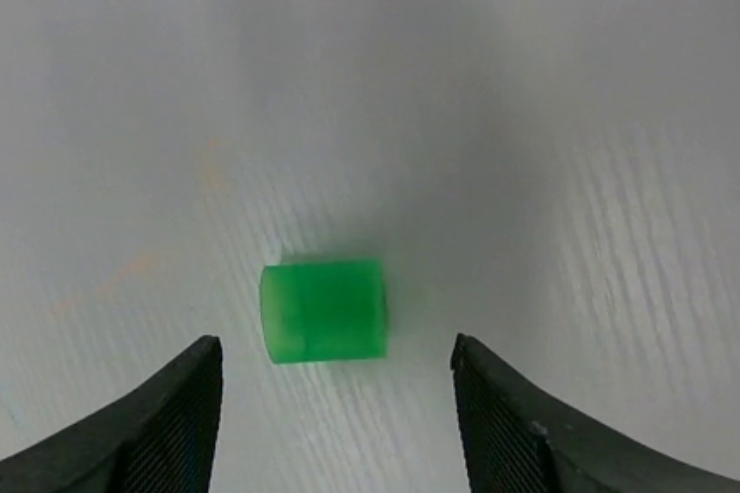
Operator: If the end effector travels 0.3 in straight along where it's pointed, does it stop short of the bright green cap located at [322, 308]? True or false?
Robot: True.
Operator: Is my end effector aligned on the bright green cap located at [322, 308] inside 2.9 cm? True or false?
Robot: True.
